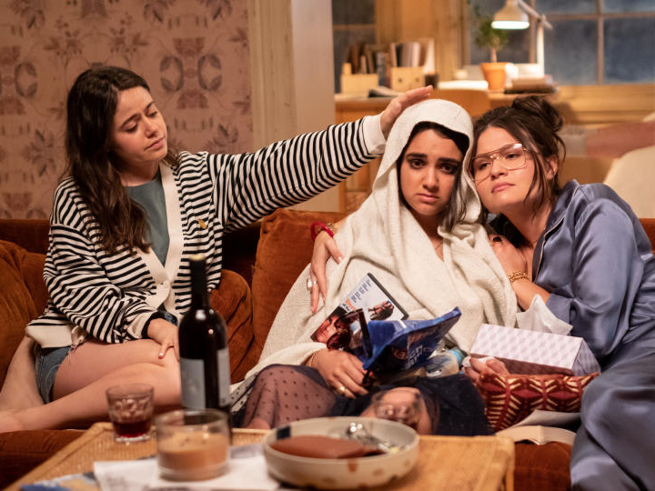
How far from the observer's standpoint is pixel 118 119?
7.55ft

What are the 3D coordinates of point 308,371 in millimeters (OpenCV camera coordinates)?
(-42, 285, 1911)

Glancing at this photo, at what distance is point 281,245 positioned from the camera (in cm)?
254

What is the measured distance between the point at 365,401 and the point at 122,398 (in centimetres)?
58

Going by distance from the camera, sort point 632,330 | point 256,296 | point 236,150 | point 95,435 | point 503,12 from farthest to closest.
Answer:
point 503,12 > point 236,150 > point 256,296 > point 632,330 > point 95,435

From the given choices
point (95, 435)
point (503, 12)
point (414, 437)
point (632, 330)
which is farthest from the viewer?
point (503, 12)

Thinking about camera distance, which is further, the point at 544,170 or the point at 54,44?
the point at 54,44

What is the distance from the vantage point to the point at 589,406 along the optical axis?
1.74m

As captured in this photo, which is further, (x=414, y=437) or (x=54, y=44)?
(x=54, y=44)

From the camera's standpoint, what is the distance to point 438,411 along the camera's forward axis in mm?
1777

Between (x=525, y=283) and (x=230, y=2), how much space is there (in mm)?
1651

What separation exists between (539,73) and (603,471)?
5.10m

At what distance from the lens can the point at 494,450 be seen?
4.60 feet

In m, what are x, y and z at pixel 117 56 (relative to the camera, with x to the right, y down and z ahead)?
(-0.80, -0.72, 3.24)

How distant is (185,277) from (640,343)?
1.23 meters

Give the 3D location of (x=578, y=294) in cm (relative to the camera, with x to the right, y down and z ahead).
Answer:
(60, 12, 199)

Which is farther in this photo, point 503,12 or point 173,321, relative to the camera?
point 503,12

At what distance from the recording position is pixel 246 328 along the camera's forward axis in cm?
251

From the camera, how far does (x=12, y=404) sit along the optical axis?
2.28 metres

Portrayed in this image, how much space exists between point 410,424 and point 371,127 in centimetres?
118

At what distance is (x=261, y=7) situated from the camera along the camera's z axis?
310 centimetres

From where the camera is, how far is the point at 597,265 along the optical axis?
1.96 metres

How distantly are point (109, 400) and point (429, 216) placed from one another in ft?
3.69
